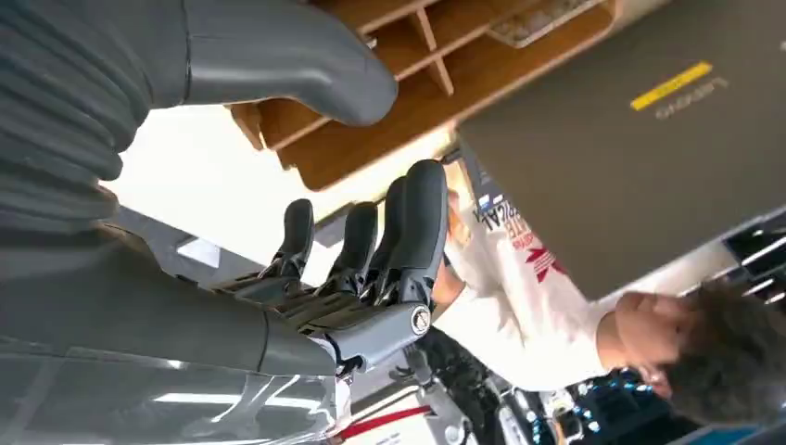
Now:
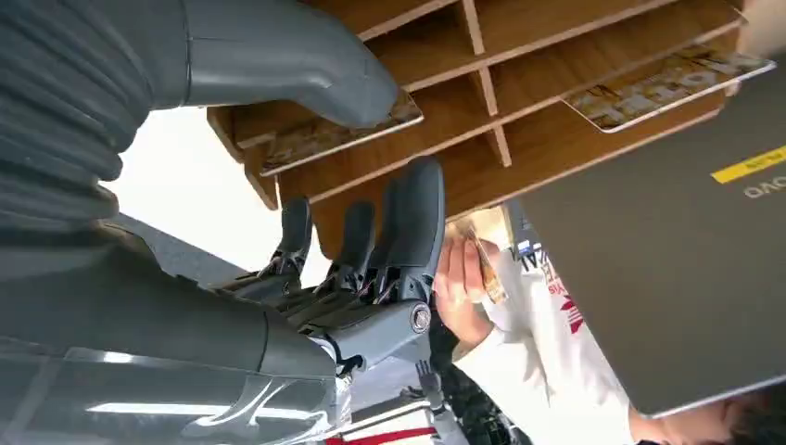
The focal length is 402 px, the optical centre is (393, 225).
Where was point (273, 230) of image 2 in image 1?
[248, 204]
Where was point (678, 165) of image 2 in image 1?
[603, 99]
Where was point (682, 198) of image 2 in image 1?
[608, 126]
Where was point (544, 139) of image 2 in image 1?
[477, 69]
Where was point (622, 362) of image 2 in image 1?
[570, 264]
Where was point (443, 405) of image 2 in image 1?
[431, 378]
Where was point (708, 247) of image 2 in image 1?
[631, 162]
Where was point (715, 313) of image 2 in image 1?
[640, 213]
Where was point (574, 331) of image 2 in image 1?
[540, 280]
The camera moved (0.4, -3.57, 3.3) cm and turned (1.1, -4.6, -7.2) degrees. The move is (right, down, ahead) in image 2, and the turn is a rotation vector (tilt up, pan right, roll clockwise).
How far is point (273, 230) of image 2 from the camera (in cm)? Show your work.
In image 1: (248, 204)
Lens distortion: small
With the camera's turn undone = (248, 204) rotated by (-1.1, 4.6, 7.2) degrees = (287, 197)
Shift in y = 197 - 230 = -33 px
Pixels from centre = 197 - 225 = -28 px
Depth = (focal length * move down - pixels from centre * move ahead) / shift = (402 * (-3.57) - (-28) * 3.3) / (-33) = (-1435.14 - (-92.4)) / (-33) = -1342.74 / (-33) = 40.7 cm
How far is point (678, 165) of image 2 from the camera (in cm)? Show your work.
In image 1: (603, 99)
Lens distortion: small
With the camera's turn undone = (603, 99) rotated by (-1.1, 4.6, 7.2) degrees = (659, 132)
Shift in y = 132 - 165 = -33 px
Pixels from centre = 132 - 225 = -93 px
Depth = (focal length * move down - pixels from centre * move ahead) / shift = (402 * (-3.57) - (-93) * 3.3) / (-33) = (-1435.14 - (-306.9)) / (-33) = -1128.24 / (-33) = 34.2 cm
